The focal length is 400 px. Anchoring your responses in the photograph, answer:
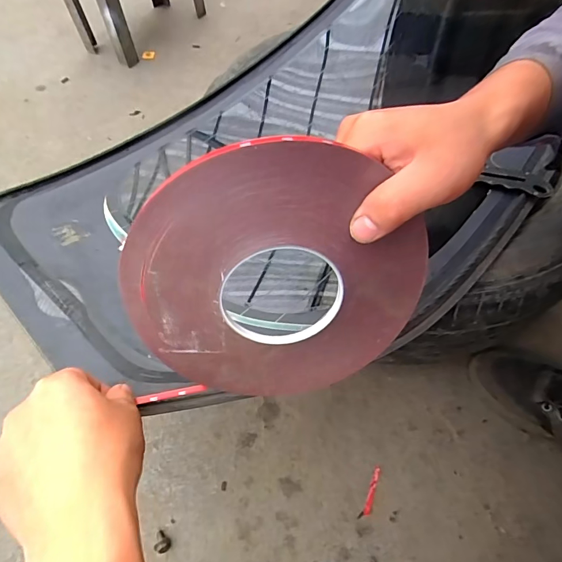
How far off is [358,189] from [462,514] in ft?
1.59

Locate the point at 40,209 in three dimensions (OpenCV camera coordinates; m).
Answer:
(-0.263, -0.078, 0.427)

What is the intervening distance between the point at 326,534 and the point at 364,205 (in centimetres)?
44.8

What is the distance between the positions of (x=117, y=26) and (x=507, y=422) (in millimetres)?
1132

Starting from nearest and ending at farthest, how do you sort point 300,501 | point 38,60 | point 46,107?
point 300,501 → point 46,107 → point 38,60

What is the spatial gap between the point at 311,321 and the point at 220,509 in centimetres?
30.5

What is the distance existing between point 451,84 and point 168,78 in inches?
26.90

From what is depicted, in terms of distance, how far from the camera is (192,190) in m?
0.21

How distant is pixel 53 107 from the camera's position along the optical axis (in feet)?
3.04

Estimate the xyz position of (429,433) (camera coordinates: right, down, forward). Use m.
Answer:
(0.204, 0.209, 0.555)

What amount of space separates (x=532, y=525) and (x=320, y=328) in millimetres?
449

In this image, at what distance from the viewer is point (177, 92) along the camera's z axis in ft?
3.17

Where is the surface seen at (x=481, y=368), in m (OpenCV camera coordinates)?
(0.279, 0.122, 0.563)

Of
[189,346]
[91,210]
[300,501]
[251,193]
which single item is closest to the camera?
[251,193]

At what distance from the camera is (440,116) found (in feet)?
0.73

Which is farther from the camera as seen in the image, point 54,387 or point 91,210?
point 91,210

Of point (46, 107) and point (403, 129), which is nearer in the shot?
point (403, 129)

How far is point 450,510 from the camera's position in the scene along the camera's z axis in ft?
1.68

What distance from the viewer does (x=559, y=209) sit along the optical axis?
1.556 feet

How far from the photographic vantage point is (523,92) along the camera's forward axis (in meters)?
0.25

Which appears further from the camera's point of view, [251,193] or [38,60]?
[38,60]

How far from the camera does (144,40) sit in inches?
42.80

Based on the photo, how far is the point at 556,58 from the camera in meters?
0.27
